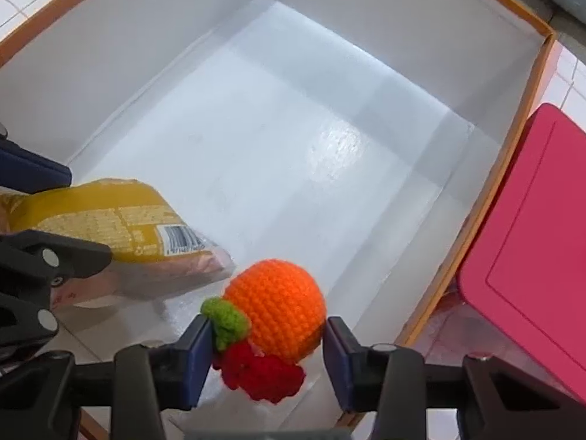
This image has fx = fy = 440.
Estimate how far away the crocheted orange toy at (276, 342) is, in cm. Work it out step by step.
Actual size ≈ 4.2 cm
Edges: (235, 277), (302, 383)
Apparent size = √((302 - 235)² + (383 - 277)²) = 125 px
Distance = focal length × actual size / apparent size = 440 × 4.2 / 125 = 14.8 cm
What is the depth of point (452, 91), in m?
0.296
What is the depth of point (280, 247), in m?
0.268
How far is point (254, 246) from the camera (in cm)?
26.7
